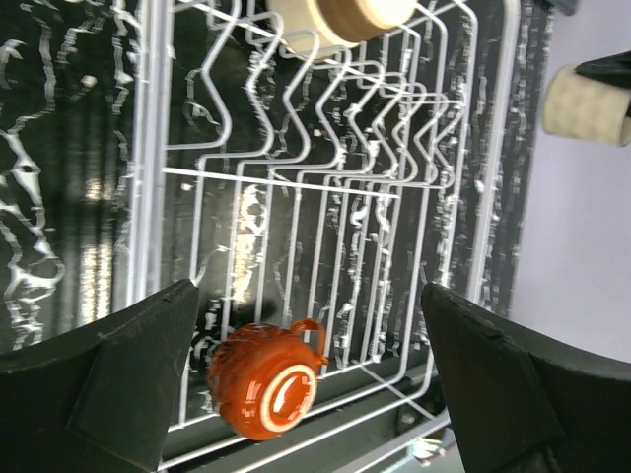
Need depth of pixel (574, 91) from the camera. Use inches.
16.6 in.
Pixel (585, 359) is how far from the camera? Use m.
0.077 m.
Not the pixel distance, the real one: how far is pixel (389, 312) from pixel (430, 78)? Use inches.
11.3 in.
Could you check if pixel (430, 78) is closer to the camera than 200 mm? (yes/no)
No.
